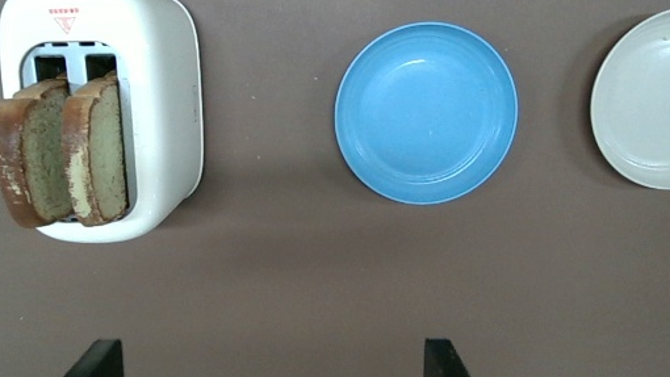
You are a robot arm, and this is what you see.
Query: Please estimate how far the blue plate at x=427, y=95 lies ahead of the gripper tips along its pointing axis.
Result: 16.0 in
Query: Please estimate how far the bread slice at x=28, y=118 lies ahead of the gripper tips along its pointing axis.
Result: 7.8 in
Query: Gripper vs the blue plate at x=427, y=95 in the camera picture: move up or move down to point straight at it?
Result: up
Query: From the wrist camera, does the blue plate at x=427, y=95 show up left or right of the gripper?
Result: right
Query: what's the in-plane offset to the bread slice at x=28, y=118 from the tool tip's line
Result: left by 7.3 in; up by 2.8 in
